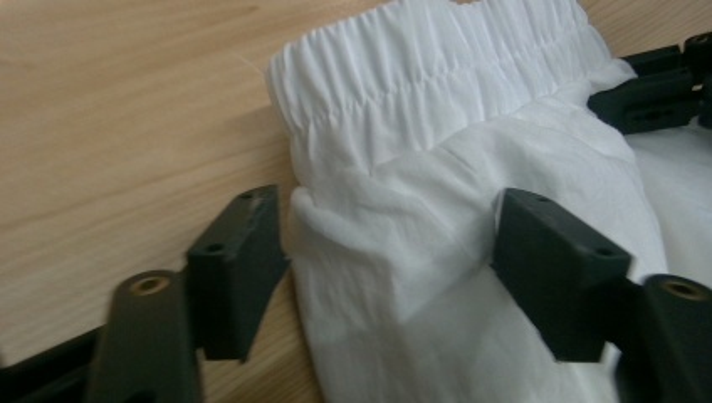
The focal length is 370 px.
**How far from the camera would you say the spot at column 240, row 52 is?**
15.6 centimeters or so.

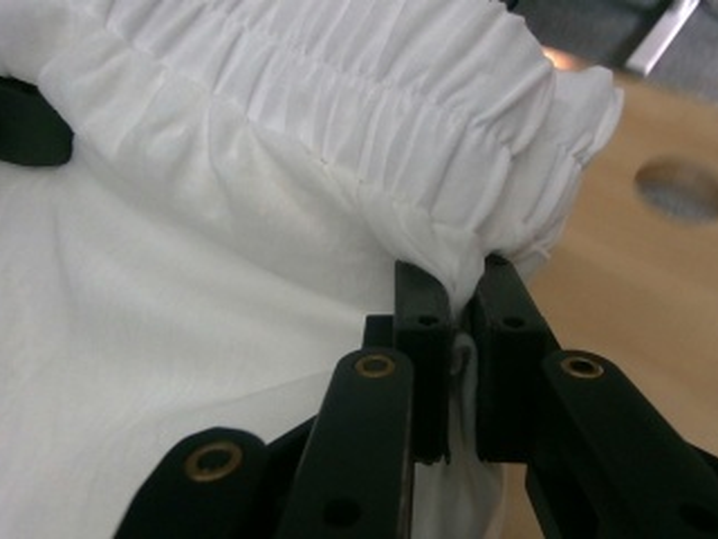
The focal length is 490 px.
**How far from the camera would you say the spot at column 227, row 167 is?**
12.1 centimeters or so.

